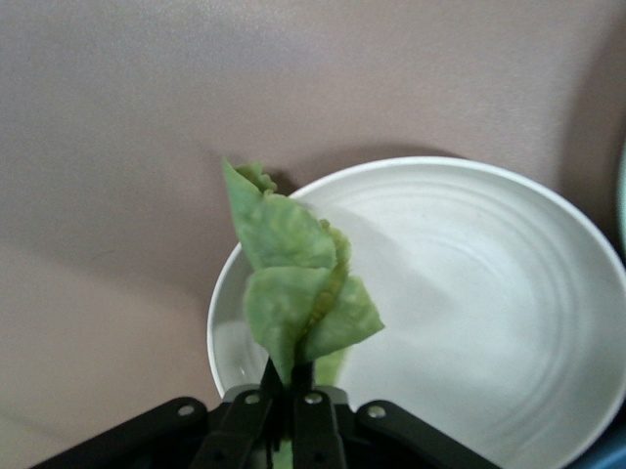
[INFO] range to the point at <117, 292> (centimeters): 21.7
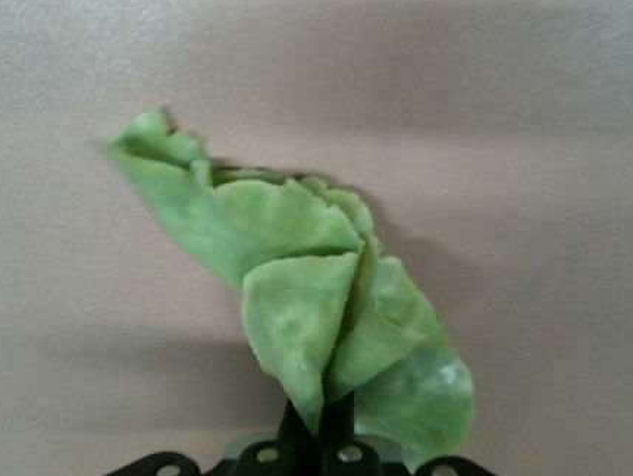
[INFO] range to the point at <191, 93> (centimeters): 13.8
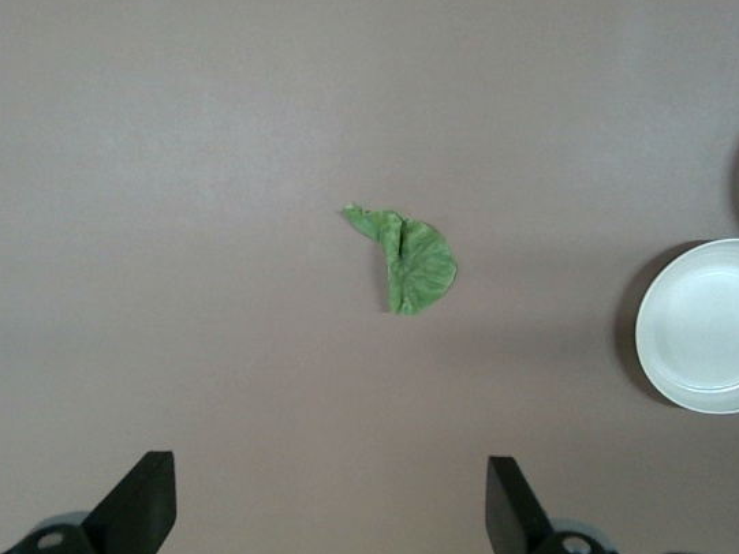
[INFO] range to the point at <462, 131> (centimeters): 58.4
